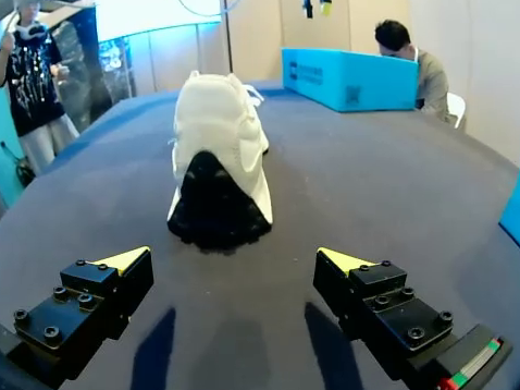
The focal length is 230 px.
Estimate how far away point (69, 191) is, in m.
0.265
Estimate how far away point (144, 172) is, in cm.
29.5
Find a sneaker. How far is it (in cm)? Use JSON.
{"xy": [219, 163], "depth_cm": 14.6}
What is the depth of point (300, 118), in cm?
44.9
